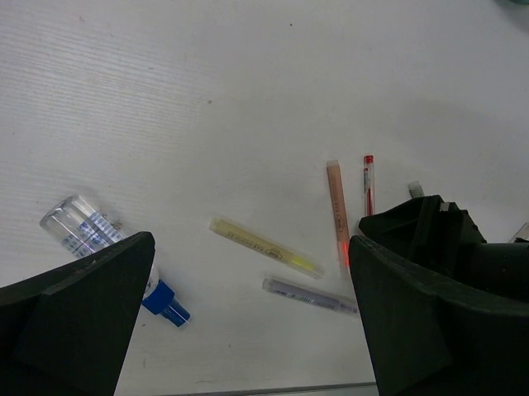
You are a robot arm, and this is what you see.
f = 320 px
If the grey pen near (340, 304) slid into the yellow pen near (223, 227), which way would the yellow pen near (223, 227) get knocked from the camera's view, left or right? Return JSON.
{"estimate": "left"}
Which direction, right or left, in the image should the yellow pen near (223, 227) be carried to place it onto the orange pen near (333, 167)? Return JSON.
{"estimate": "right"}
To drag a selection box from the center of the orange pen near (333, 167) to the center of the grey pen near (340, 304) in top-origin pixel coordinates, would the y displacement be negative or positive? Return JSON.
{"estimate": "positive"}
